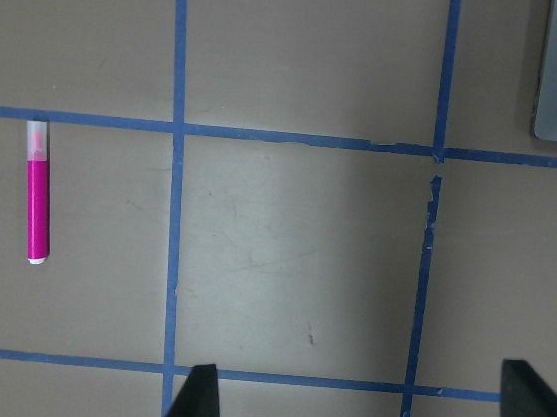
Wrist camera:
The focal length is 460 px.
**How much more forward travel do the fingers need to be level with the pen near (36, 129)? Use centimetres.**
27.0

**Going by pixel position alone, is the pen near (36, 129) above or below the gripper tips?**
above

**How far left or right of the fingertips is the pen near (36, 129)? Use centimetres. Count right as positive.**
-27.2

